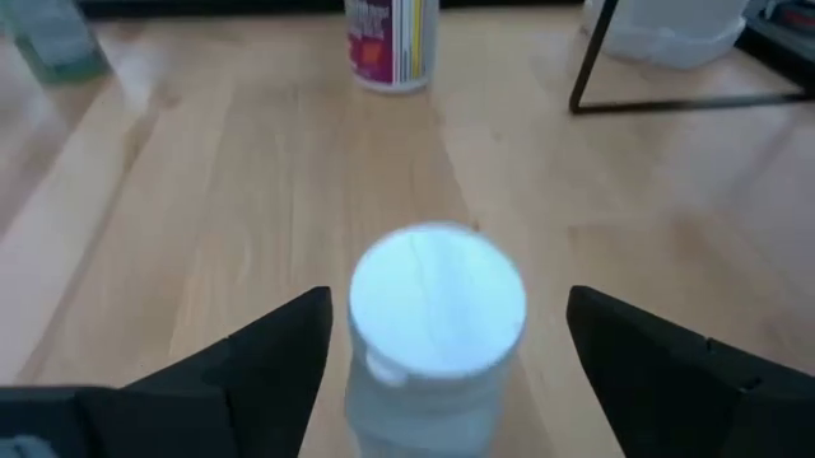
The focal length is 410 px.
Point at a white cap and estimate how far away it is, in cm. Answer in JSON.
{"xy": [437, 303], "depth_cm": 9.0}
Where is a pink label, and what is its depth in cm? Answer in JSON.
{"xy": [386, 46], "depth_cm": 27.6}
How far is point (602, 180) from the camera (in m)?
0.246
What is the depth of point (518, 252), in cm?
20.6
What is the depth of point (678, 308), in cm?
18.6
